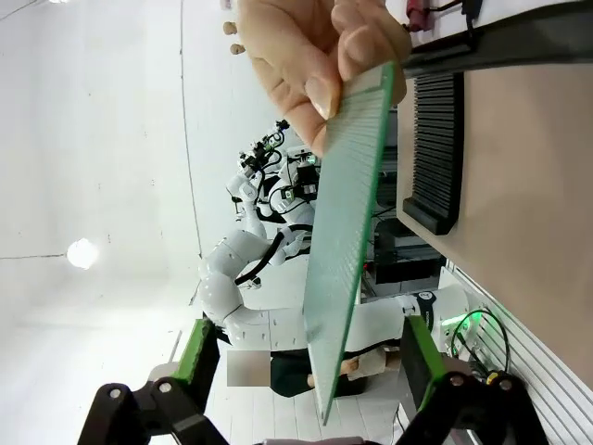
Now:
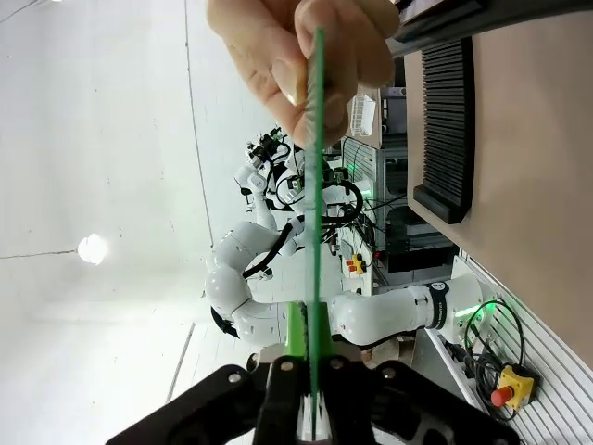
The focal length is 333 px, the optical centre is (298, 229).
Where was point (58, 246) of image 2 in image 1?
[47, 249]
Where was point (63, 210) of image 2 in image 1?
[53, 214]
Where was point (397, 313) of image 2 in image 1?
[385, 322]
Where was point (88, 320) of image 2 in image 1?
[75, 325]
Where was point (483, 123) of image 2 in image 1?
[471, 139]
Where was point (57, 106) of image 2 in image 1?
[51, 108]
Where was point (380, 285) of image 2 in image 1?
[367, 295]
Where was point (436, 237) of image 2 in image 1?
[424, 249]
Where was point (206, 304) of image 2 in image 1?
[192, 312]
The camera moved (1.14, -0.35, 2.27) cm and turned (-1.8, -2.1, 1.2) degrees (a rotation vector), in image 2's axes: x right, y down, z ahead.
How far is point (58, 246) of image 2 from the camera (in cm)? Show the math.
In image 1: (47, 249)
Lens distortion: too large to triangulate
Depth by eye ≈ 469.1 cm
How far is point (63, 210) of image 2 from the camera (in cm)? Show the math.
In image 1: (53, 214)
Lens distortion: too large to triangulate
Depth by eye ≈ 451.9 cm
